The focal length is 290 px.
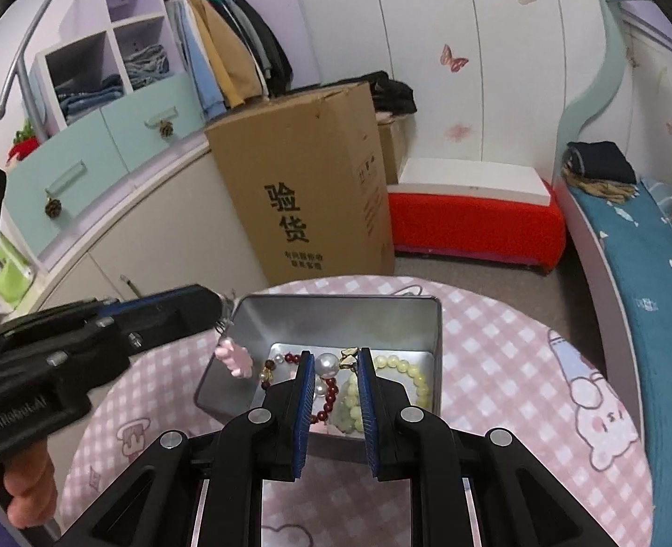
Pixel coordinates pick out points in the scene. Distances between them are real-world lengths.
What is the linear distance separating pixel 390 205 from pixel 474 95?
0.666 m

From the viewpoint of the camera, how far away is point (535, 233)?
3.177 ft

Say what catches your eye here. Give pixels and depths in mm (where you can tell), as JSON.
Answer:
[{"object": "tin", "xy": [339, 318], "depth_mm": 209}, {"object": "pale yellow-green bead bracelet", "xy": [405, 368]}, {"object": "pink charm", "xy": [234, 359], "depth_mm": 107}, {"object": "pearl earring", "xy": [327, 364], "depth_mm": 126}, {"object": "tall cardboard box", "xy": [300, 186], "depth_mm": 804}, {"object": "teal cover", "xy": [655, 280]}]

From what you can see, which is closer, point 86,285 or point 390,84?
point 86,285

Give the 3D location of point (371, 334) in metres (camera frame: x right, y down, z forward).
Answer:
(0.027, 0.046, 0.216)

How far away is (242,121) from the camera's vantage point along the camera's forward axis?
693 millimetres

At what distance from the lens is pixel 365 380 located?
0.099 m

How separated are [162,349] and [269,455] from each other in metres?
0.289

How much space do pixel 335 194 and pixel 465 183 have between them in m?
0.596

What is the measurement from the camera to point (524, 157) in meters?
1.090

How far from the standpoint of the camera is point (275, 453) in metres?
0.065

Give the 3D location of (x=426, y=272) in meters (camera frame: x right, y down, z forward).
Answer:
(0.409, -0.007, 1.268)

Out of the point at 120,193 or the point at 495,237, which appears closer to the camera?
the point at 120,193

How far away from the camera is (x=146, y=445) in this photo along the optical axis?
0.193 meters

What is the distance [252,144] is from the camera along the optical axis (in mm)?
744

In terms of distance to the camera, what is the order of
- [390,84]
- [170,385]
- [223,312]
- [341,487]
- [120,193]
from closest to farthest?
[223,312] < [341,487] < [170,385] < [120,193] < [390,84]

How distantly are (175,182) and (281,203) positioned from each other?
0.338 m

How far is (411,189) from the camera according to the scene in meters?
1.120
